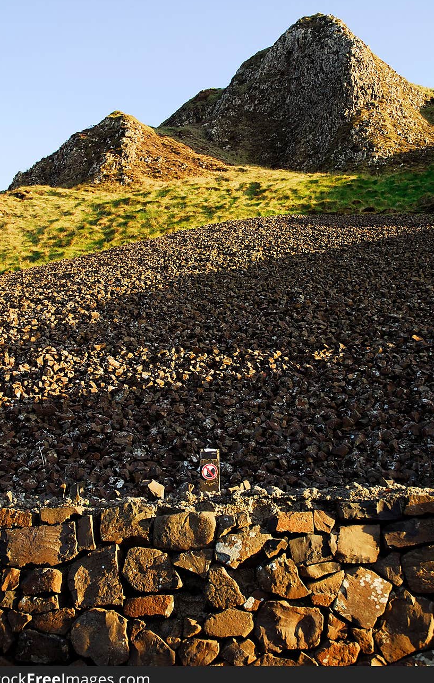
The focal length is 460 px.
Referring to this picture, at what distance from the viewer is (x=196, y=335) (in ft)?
46.9

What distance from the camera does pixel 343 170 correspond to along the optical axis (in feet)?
147

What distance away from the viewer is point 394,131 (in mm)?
48301

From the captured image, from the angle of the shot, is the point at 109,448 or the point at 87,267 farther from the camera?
the point at 87,267

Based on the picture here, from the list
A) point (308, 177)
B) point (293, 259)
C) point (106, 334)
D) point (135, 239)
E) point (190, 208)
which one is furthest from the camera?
point (308, 177)

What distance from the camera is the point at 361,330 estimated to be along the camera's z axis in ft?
45.5

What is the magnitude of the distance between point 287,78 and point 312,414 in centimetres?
6627

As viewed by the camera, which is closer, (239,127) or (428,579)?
(428,579)

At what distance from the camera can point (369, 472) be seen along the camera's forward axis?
25.0 ft

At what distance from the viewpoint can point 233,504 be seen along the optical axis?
5.76 metres

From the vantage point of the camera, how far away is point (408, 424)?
893 cm

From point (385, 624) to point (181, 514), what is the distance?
2459 millimetres

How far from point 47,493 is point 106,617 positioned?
359cm

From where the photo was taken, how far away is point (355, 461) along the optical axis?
818 cm

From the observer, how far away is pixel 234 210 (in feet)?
108

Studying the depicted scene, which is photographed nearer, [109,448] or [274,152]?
[109,448]

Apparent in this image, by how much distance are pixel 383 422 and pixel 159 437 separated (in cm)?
456

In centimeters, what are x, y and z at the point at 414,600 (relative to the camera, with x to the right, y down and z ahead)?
(211, 276, 491)

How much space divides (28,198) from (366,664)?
129 ft

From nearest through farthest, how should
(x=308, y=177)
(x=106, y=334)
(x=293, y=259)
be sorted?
(x=106, y=334)
(x=293, y=259)
(x=308, y=177)

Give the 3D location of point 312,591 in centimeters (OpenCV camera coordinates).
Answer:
(103, 270, 497)

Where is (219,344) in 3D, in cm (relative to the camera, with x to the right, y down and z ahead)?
(6, 10, 1364)
